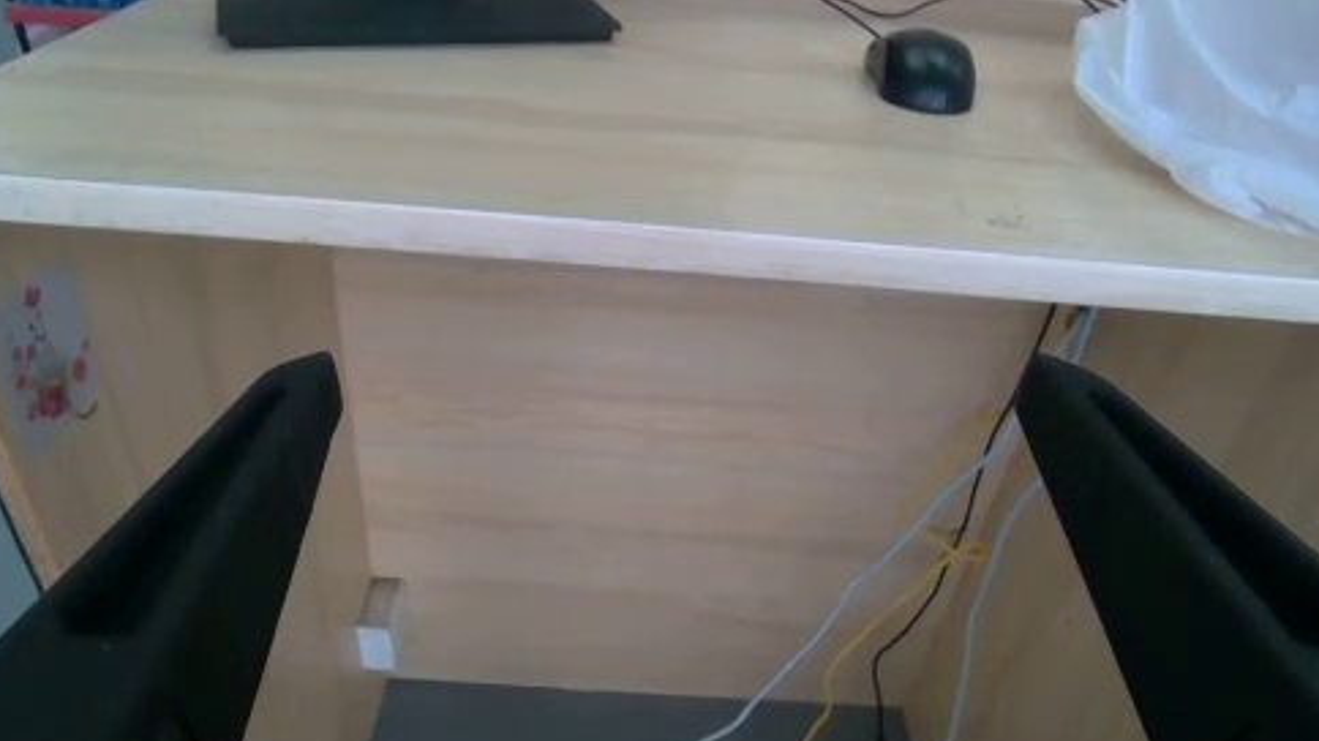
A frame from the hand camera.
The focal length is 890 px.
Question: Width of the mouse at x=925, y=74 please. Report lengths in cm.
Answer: 5.5 cm

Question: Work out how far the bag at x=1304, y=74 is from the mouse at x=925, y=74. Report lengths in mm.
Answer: 163 mm

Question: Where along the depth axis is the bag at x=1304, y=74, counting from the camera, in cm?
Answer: 34.7 cm

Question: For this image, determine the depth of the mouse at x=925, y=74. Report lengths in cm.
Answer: 45.7 cm

